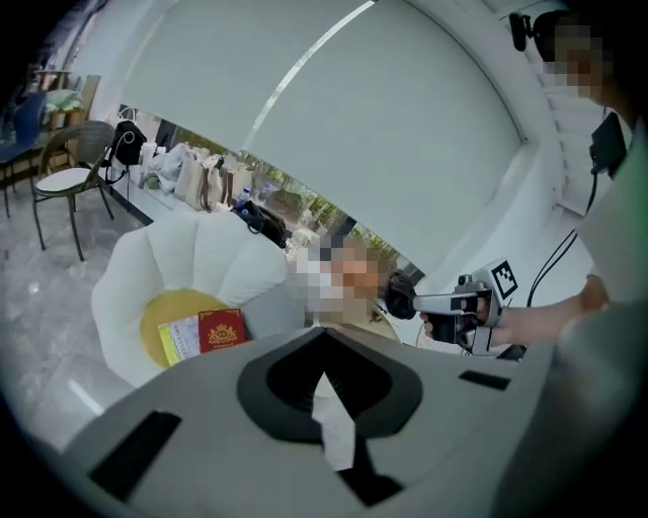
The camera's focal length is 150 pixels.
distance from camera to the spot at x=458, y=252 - 108.6 cm
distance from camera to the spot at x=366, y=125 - 71.2 cm
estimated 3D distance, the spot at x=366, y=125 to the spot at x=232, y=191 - 91.8 cm
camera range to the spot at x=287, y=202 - 138.9 cm
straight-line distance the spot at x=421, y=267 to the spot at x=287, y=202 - 137.0 cm
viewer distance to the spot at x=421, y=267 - 121.4 cm
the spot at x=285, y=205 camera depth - 140.6 cm
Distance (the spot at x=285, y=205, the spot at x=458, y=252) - 164.5 cm
